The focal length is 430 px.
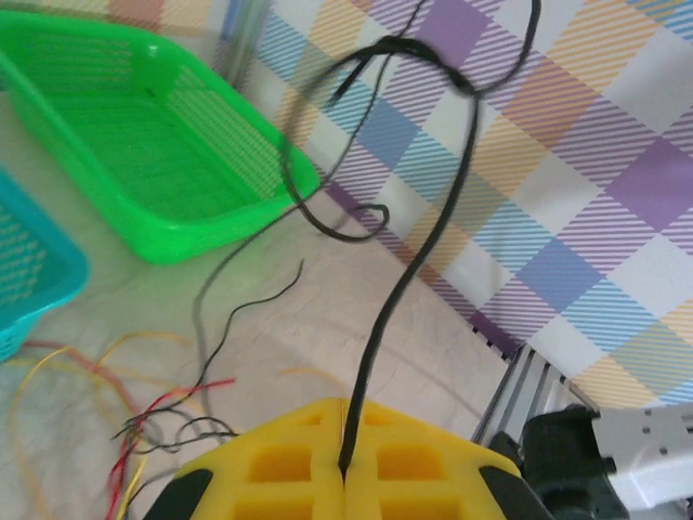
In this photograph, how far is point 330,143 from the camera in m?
0.778

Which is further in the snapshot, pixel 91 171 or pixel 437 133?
pixel 437 133

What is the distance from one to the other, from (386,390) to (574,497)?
20.8 cm

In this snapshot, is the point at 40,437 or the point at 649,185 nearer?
the point at 40,437

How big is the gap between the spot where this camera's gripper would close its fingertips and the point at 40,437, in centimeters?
31.9

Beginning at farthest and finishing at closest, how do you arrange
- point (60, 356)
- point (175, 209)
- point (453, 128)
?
1. point (453, 128)
2. point (175, 209)
3. point (60, 356)

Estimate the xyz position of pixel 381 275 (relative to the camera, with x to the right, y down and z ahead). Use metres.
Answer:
(0.062, 0.021, 0.635)

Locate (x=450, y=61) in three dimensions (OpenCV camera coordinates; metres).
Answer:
(0.163, -0.294, 0.621)

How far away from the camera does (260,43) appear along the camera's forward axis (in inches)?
31.10

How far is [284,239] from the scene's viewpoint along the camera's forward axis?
587 millimetres

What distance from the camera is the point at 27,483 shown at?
0.285 m

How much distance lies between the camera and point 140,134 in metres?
0.592

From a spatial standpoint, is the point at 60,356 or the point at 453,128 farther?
the point at 453,128

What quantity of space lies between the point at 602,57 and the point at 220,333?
564mm

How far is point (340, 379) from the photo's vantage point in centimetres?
46.8

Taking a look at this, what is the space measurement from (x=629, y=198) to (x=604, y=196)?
0.029 metres

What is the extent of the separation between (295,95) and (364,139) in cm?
16.5

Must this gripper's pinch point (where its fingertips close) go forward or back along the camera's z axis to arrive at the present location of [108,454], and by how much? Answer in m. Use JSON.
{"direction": "forward", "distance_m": 0.225}

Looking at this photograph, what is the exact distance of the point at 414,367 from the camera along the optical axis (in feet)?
1.752

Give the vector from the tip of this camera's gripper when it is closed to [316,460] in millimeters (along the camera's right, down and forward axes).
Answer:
(-5, -4, -26)

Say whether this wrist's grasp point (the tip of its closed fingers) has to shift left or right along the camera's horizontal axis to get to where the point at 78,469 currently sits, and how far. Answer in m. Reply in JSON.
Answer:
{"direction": "left", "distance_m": 0.189}

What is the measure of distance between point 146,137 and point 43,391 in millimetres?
387

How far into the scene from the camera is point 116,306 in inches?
15.87

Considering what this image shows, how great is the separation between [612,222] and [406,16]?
42.0 cm

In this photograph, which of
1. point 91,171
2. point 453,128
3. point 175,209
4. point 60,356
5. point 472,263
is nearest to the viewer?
point 60,356

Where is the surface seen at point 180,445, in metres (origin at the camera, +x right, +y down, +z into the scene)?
(-0.131, 0.151, 0.345)

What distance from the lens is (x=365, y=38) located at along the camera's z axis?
0.680 meters
